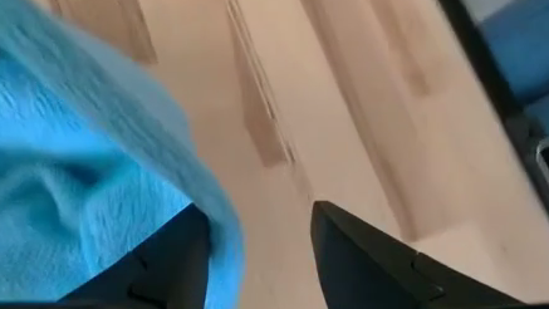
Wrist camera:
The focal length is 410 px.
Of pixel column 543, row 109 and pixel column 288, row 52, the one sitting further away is pixel column 543, row 109.
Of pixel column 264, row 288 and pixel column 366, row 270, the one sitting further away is pixel column 264, row 288.
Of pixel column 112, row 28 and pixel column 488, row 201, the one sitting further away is pixel column 488, row 201.
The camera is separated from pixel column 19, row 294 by 13.2 cm.
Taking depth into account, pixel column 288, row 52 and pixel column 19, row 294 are 15.9 cm apart.
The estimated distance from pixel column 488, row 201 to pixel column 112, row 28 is 20.9 cm.
